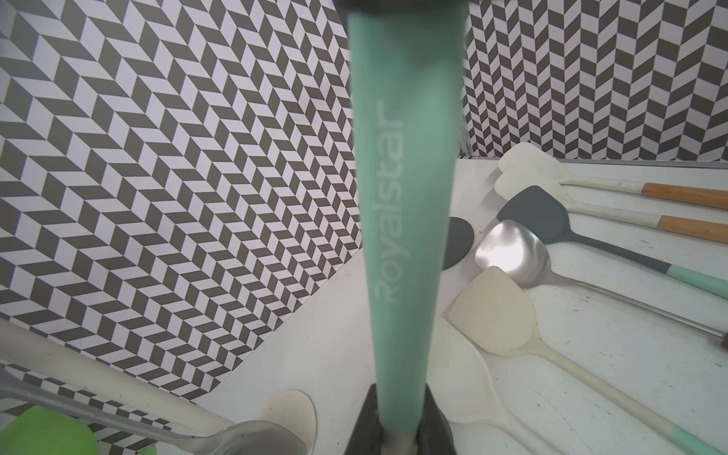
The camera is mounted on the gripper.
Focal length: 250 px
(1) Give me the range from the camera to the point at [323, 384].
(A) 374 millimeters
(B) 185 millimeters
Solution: A
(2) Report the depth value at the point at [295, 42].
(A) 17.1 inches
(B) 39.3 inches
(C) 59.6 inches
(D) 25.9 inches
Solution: A
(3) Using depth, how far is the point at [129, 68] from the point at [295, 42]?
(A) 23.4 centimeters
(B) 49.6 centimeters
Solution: A
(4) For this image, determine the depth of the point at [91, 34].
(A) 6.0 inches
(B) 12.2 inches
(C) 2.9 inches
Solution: B
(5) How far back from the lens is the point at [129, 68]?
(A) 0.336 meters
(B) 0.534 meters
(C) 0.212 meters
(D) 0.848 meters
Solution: A
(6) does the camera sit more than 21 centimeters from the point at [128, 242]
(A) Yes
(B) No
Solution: A
